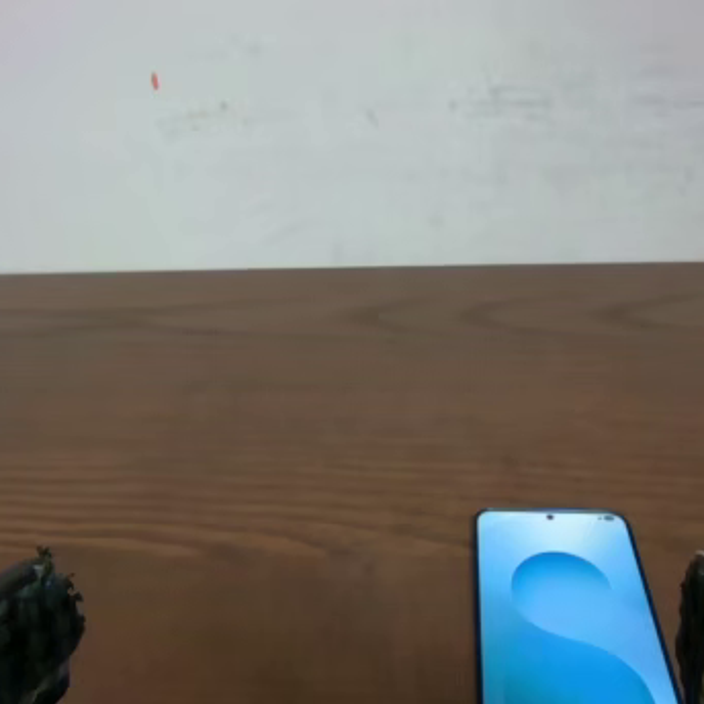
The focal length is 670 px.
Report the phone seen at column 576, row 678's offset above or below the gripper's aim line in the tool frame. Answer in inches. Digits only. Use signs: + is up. -5.8
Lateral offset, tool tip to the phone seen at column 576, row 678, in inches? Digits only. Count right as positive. +2.9
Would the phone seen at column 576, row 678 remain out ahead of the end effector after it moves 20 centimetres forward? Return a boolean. False
